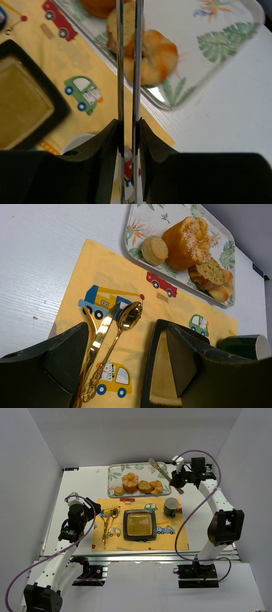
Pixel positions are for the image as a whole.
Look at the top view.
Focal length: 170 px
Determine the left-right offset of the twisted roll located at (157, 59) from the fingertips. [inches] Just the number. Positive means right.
1.7
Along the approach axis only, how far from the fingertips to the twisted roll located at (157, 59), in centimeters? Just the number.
16.7
